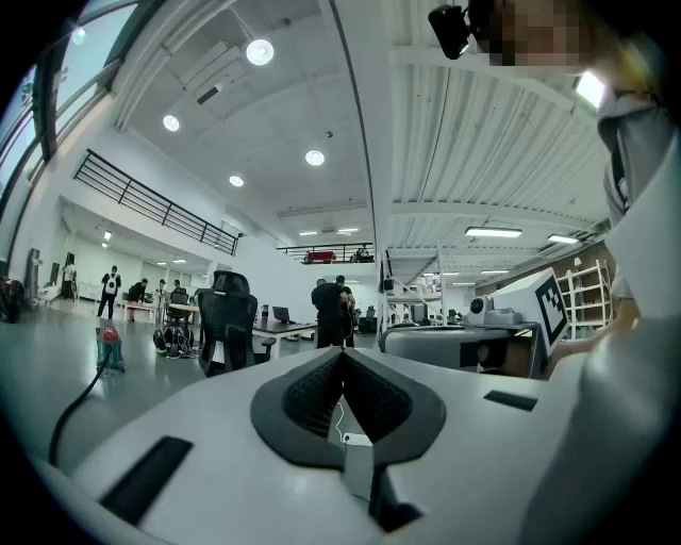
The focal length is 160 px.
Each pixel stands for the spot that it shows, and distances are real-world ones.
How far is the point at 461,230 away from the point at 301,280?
15.417 ft

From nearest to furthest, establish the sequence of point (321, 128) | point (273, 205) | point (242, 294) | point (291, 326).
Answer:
point (242, 294), point (291, 326), point (321, 128), point (273, 205)

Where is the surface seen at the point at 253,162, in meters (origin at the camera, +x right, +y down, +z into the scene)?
(-3.206, -3.908, 4.802)

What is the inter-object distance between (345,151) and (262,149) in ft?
9.214

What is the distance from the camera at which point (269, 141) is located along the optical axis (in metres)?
4.094

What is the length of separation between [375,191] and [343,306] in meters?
1.796

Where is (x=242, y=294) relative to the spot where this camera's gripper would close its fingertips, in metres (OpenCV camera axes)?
(-0.735, 0.130, 0.948)

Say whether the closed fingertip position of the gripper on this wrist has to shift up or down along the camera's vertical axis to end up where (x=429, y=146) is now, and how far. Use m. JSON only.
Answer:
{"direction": "up", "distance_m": 1.421}

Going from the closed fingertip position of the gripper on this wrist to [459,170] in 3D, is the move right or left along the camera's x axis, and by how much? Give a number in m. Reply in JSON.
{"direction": "right", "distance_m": 1.512}

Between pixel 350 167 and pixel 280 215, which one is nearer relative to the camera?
pixel 350 167

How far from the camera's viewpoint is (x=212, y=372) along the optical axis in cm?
89.1

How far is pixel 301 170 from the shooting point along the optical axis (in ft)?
17.884

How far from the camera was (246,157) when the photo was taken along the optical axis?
451.1 centimetres

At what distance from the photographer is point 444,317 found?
1389 mm

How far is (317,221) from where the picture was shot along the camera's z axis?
9018 millimetres

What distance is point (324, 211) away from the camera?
25.991 ft

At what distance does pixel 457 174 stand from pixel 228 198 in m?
8.088

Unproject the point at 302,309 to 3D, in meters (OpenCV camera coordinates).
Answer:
(-1.237, 1.270, 4.943)

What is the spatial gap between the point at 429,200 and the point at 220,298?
9.641 feet

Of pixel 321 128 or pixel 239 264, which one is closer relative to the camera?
pixel 321 128

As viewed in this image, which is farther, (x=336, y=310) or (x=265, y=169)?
(x=265, y=169)

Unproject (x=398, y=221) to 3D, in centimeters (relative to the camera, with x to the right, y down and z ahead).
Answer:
(111.3, -93.1, 299.1)

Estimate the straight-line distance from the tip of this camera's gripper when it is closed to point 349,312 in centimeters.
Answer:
262.2

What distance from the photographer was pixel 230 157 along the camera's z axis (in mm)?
4330

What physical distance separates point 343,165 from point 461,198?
448.6 cm

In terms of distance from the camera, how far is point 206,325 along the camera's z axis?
101.8 centimetres

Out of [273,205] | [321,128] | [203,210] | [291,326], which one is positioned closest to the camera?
[291,326]
